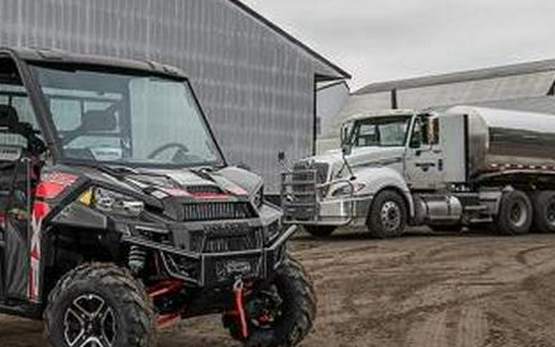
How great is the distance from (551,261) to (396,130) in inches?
270

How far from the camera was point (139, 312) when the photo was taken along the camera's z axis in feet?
20.2

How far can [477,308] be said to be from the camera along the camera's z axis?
34.4 feet

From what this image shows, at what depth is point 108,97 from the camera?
7.23 metres

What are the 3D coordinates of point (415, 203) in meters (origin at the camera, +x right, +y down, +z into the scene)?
(3.07, 0.68, 21.42)

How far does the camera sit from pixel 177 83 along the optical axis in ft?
25.5

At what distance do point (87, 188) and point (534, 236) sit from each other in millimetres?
17715

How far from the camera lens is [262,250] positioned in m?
6.87

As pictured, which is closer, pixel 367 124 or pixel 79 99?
pixel 79 99

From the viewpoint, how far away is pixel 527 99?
46191 mm

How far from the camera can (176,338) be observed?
849cm

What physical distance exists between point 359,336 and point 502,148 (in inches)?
582

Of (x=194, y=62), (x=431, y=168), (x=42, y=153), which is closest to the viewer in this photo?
(x=42, y=153)

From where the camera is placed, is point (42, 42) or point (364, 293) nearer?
point (364, 293)

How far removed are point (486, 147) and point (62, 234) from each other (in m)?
16.9

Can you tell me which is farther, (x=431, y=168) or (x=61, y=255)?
(x=431, y=168)

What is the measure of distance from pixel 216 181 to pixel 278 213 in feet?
2.10

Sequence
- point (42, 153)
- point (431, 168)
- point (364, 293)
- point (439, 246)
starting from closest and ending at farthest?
point (42, 153) < point (364, 293) < point (439, 246) < point (431, 168)

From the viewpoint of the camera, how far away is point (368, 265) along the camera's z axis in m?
14.9

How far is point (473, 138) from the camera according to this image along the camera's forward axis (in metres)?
22.2

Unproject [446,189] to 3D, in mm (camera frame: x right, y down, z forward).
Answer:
(3928, 381, 22293)

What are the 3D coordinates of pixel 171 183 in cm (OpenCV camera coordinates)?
(-74, 7, 666)

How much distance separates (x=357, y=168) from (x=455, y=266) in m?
6.25
